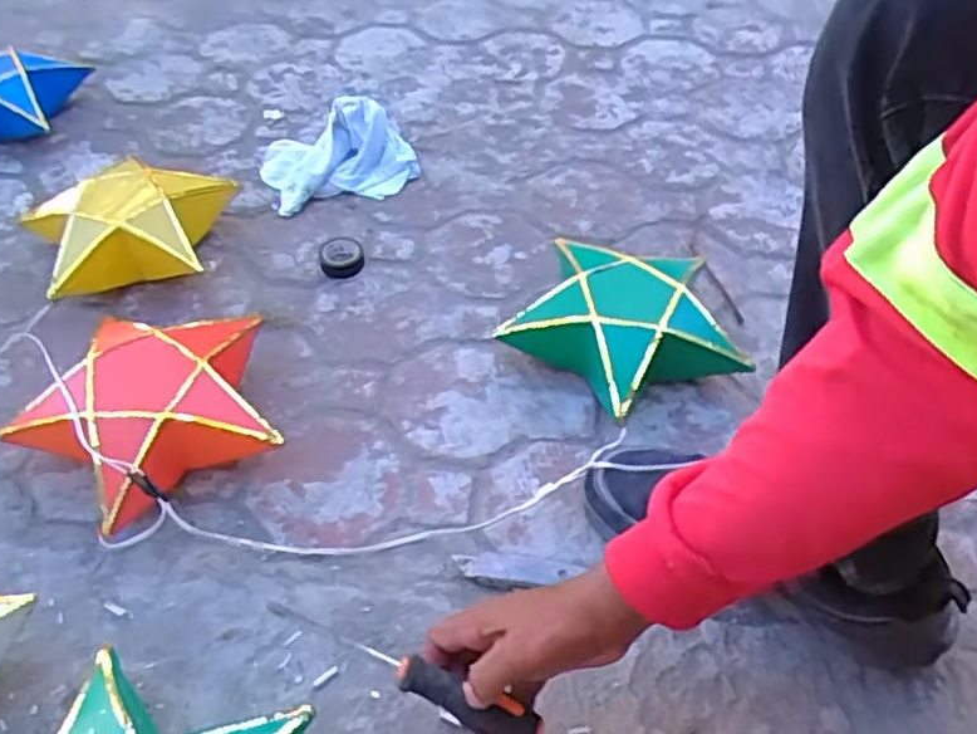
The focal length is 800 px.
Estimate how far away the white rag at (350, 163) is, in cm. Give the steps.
Endpoints: (276, 209), (397, 126)
Physical size ≈ 19.2 cm
Size in the image = √((397 - 276)² + (209 - 126)²) = 147 px
Depth = focal length × physical size / size in the image = 800 × 19.2 / 147 = 104.5 cm
